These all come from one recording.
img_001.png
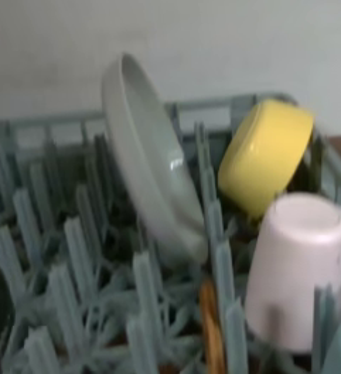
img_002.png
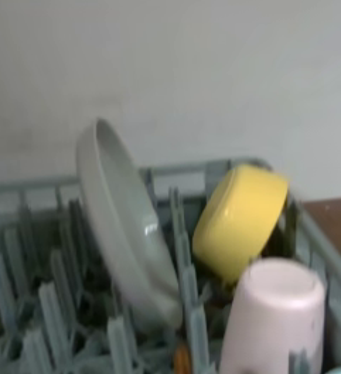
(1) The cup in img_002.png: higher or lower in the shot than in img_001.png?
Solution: lower
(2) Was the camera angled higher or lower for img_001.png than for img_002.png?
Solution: lower
